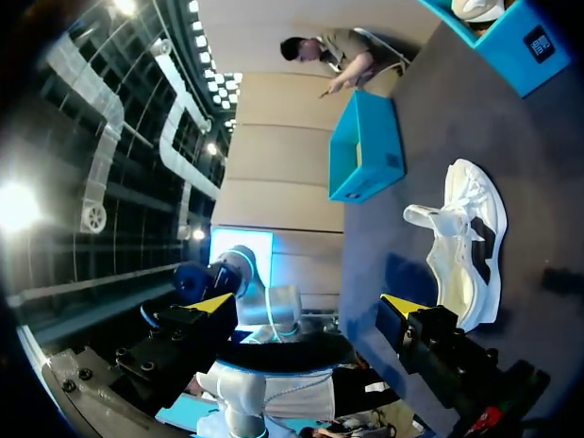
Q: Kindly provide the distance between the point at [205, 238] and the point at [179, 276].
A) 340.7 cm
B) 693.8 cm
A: B) 693.8 cm
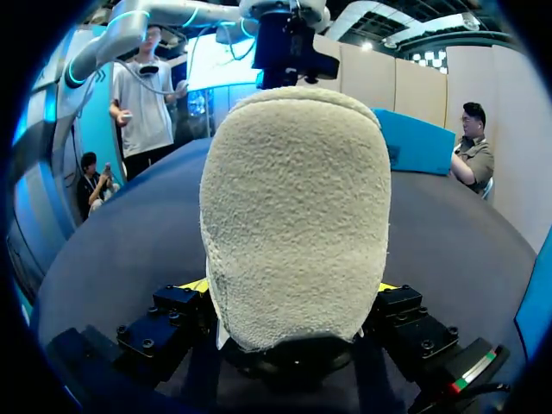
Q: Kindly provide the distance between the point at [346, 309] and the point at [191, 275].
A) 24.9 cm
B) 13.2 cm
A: B) 13.2 cm
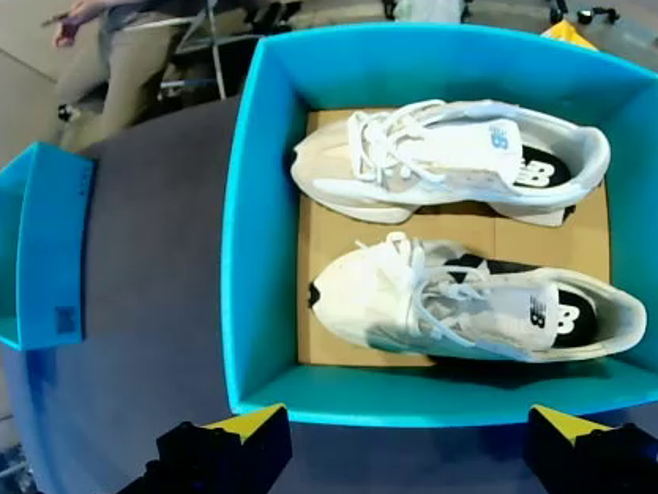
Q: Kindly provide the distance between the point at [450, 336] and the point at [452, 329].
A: 0.7 cm
